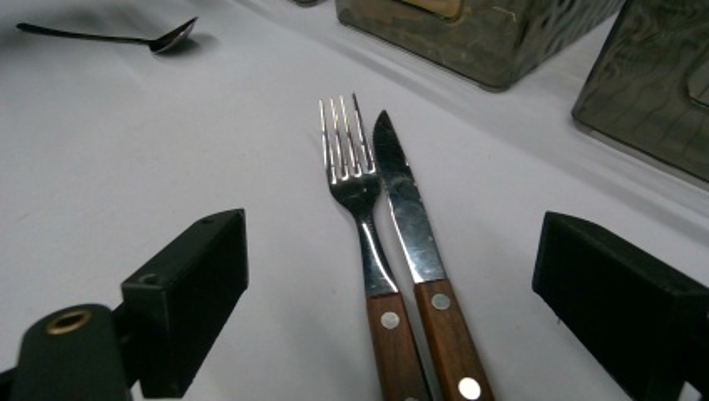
Figure out the depth difference between the spoon at column 168, row 39 and the closer wooden-handled fork at column 348, row 167
I need it in cm. Digits only. -> 8.9
Pixel column 505, row 319 is how far from the camera, in cm? Digits only. -> 12.6
distance from camera to pixel column 360, row 378, in cm? Digits only. -> 11.7
Okay, pixel column 589, row 318 versus pixel column 512, row 39: which one's closer to the camera? -> pixel column 589, row 318
what is distance between the spoon at column 168, row 39 and the wooden-handled fork at column 348, row 167
I need it in cm. Digits only. -> 19.2
